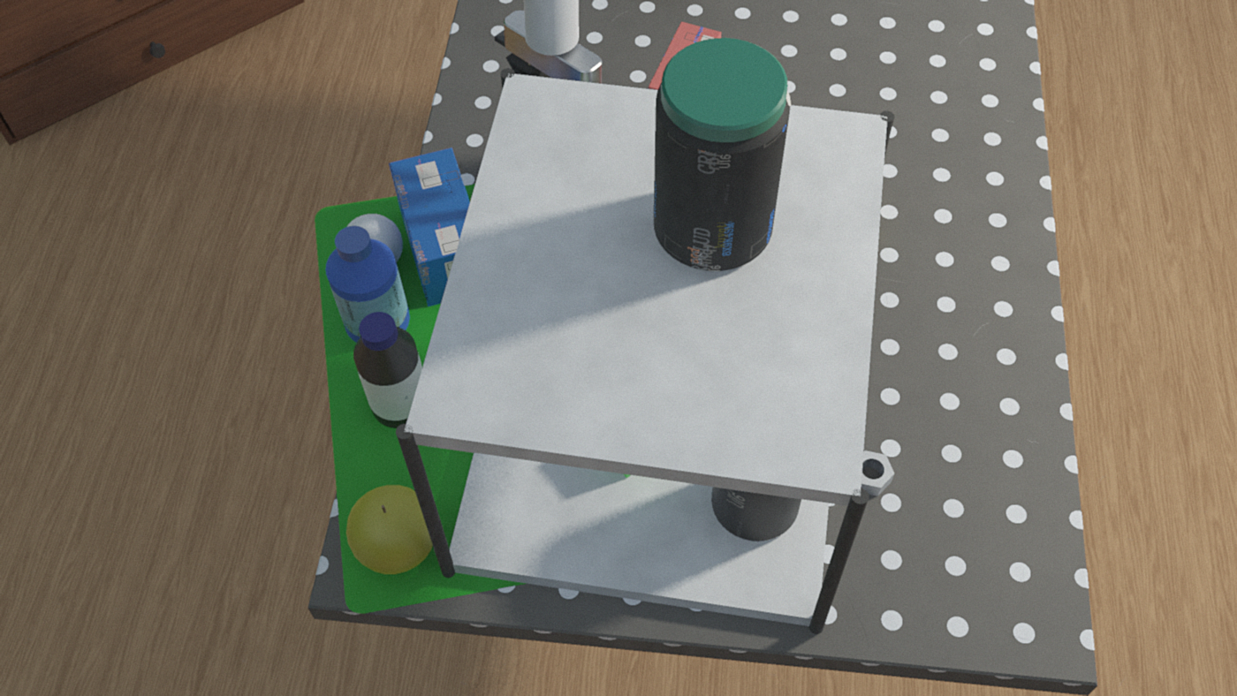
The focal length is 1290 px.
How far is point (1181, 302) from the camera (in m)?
2.12
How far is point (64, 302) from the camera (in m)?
2.14
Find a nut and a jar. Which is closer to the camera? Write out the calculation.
Nut: at (883, 469), depth ~ 110.9 cm
Jar: at (718, 152), depth ~ 82.3 cm
Comparison: 82.3 < 110.9
Closer to the camera: jar
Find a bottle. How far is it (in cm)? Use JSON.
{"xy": [387, 367], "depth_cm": 107.2}
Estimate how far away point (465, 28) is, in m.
1.42
